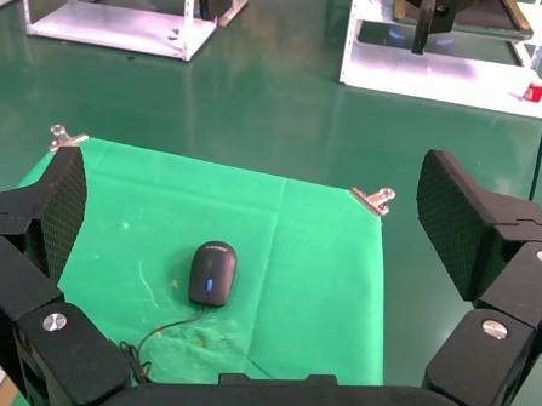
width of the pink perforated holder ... Can't see any pink perforated holder
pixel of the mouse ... (211, 273)
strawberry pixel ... Can't see any strawberry
